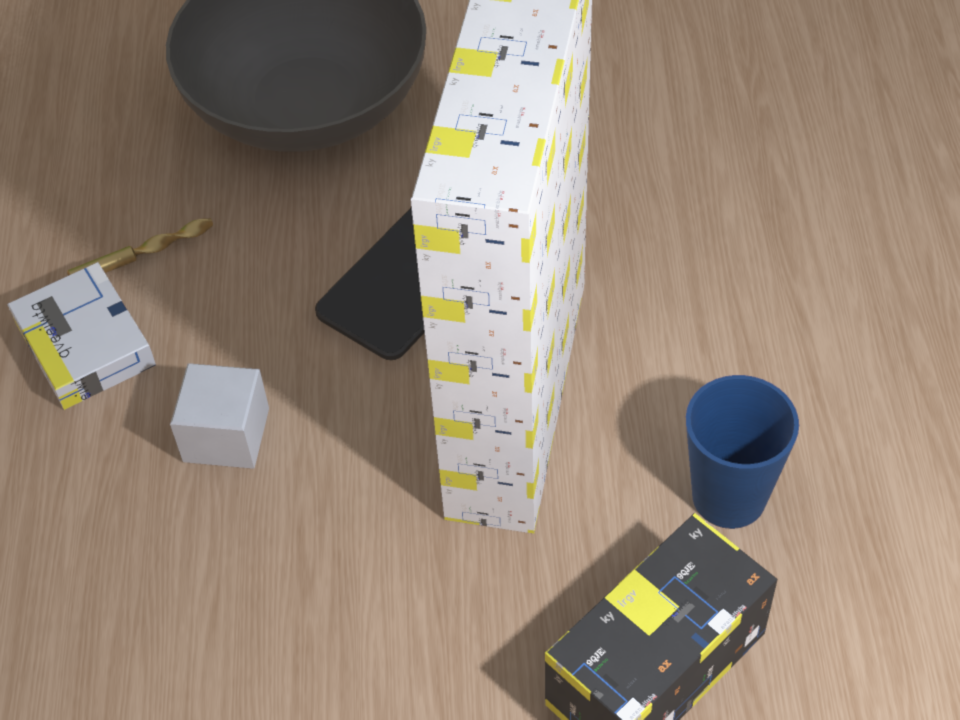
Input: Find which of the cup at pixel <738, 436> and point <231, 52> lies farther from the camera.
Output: point <231, 52>
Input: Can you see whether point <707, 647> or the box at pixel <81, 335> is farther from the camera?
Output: the box at pixel <81, 335>
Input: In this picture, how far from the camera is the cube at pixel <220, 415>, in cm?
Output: 105.2 cm
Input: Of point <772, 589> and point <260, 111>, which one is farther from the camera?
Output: point <260, 111>
